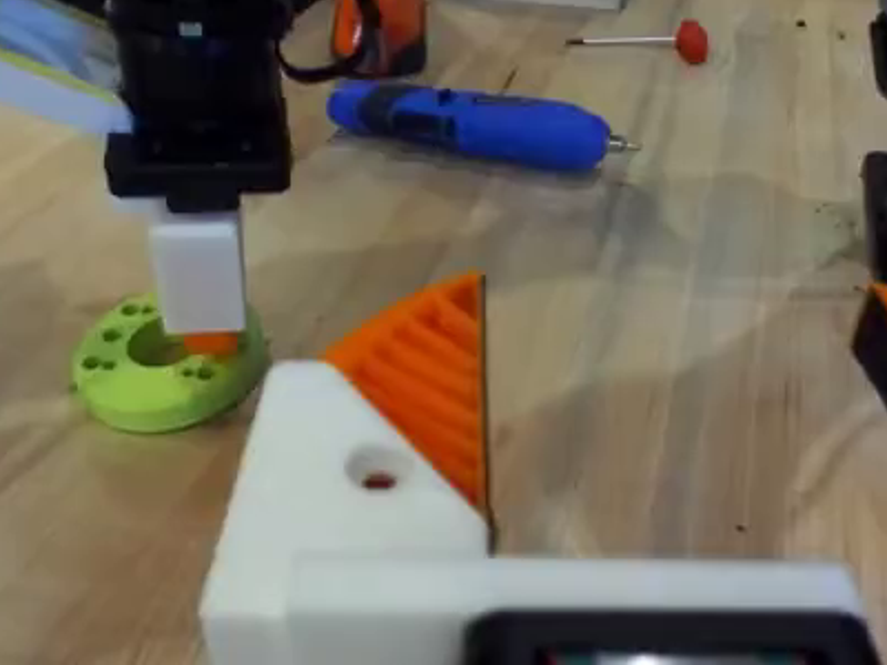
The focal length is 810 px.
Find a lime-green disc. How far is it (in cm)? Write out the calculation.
Location: (154, 389)
Endpoints: (72, 363), (267, 363)
Size in pixels = 267 - 72 = 195 px
True size ≈ 9.0 cm
Distance from the camera = focal length * true size / size in pixels = 810 * 9.0 / 195 = 37.4 cm
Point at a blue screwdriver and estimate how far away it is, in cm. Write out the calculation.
Location: (542, 134)
Endpoints: (328, 110), (634, 144)
Size in pixels = sqrt((634 - 328)^2 + (144 - 110)^2) = 308 px
True size ≈ 22.4 cm
Distance from the camera = focal length * true size / size in pixels = 810 * 22.4 / 308 = 58.9 cm
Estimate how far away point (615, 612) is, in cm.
10.1
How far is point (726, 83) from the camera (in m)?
0.677
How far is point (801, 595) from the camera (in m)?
0.101
